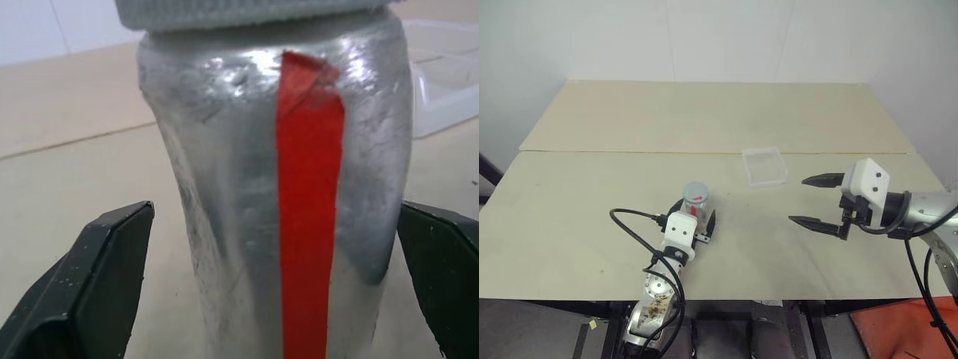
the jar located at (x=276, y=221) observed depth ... 5.9 centimeters.
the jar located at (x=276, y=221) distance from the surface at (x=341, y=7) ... 3.3 centimeters.
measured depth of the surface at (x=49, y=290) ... 6.0 centimeters.
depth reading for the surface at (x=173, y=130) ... 6.2 centimeters.
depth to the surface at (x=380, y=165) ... 6.1 centimeters.
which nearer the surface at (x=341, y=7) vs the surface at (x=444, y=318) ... The surface at (x=341, y=7).
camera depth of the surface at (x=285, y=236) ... 6.0 centimeters.
